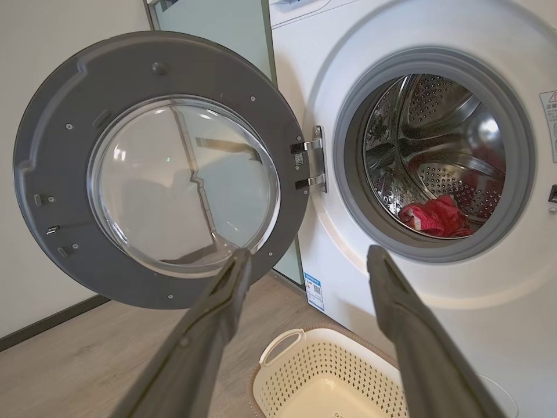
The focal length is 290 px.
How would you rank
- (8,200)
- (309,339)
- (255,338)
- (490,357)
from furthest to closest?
(8,200) → (255,338) → (309,339) → (490,357)

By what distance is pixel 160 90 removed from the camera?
415mm

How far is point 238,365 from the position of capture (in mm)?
735

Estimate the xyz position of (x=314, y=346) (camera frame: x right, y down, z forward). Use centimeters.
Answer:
(7.9, 30.1, 61.1)

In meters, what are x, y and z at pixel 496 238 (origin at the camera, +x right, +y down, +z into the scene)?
(0.308, 0.042, 0.367)

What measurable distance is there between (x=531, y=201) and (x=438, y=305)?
239 mm

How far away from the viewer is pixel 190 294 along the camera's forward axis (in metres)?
0.537

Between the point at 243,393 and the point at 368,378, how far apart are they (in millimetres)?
294

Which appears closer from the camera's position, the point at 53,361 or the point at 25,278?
the point at 53,361

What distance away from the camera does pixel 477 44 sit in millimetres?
302

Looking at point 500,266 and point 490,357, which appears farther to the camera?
point 490,357

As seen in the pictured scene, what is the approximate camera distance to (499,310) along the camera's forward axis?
384mm

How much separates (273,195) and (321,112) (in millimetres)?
185

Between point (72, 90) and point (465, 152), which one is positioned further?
point (465, 152)

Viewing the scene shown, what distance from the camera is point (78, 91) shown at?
377 millimetres

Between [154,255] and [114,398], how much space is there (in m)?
0.504

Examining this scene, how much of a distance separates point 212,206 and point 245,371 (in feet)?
1.494

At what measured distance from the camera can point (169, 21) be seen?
84.2 centimetres

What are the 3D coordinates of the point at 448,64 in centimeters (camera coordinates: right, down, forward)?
(21.5, -18.4, 33.5)

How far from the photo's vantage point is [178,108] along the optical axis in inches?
17.02

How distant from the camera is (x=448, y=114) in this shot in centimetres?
64.7

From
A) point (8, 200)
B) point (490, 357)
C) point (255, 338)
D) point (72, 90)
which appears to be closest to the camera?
point (72, 90)

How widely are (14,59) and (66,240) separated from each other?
746 mm
